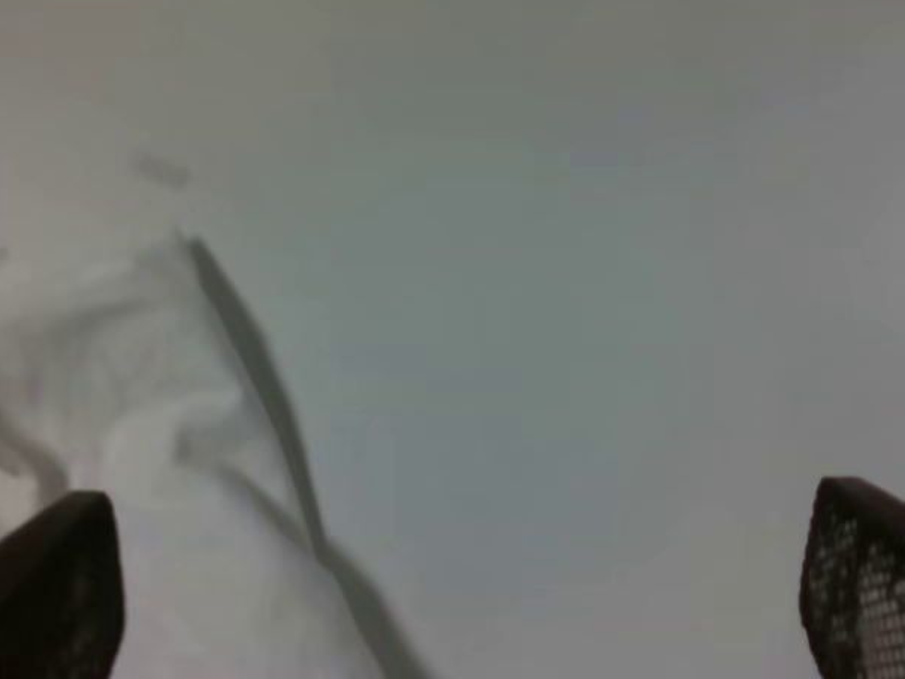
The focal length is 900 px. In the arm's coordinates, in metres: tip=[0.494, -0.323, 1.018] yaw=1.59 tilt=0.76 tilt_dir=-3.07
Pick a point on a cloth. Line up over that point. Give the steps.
Cloth: at (102, 380)
Going straight down, the gripper lands at: (466, 634)
Offset right in the image ≈ -0.166 m
Offset up in the image ≈ 0.112 m
Image right, in the arm's axes = (cos(yaw), sin(yaw)) = (cos(1.59), sin(1.59)) = (-0.019, 1.000)
Image up, in the arm's axes = (-sin(yaw), cos(yaw)) = (-1.000, -0.019)
Move = offset right × image right + offset up × image up = -0.166 × (-0.019, 1.000) + 0.112 × (-1.000, -0.019) = (-0.109, -0.168) m
New position = tip + move = (0.494, -0.323) + (-0.109, -0.168) = (0.385, -0.491) m
Distance to move = √((-0.109)² + (-0.168)²) = 0.200 m
Already lined up (within 0.02 m)? 0.200 ≥ 0.02, so no
